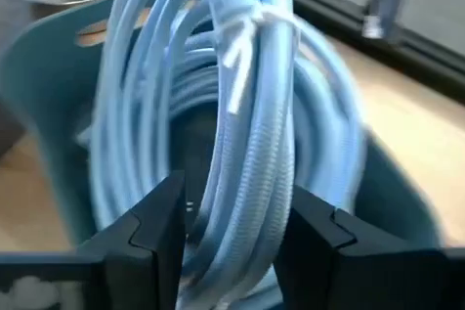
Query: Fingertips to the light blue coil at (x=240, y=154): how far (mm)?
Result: 37
